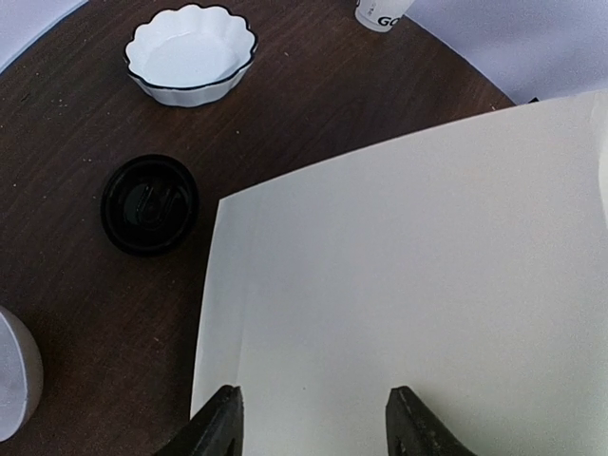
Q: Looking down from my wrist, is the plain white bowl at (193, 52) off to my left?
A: Yes
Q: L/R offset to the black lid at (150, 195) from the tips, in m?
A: Left: 0.146 m
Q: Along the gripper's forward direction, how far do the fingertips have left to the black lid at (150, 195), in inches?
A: 7.3 in
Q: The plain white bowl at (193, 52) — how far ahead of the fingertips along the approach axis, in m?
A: 0.299 m
